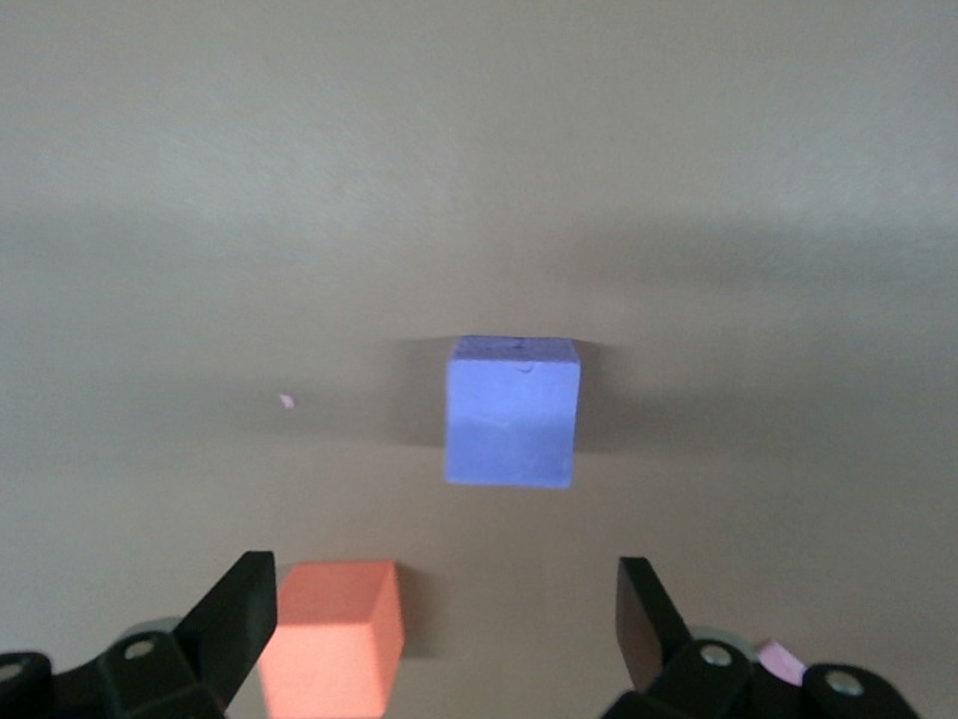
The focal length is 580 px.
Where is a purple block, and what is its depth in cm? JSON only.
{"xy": [511, 385], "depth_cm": 26.2}
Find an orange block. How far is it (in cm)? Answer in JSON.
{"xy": [331, 658], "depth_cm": 30.2}
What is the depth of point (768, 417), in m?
0.317
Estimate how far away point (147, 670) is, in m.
0.098
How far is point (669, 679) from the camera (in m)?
0.098
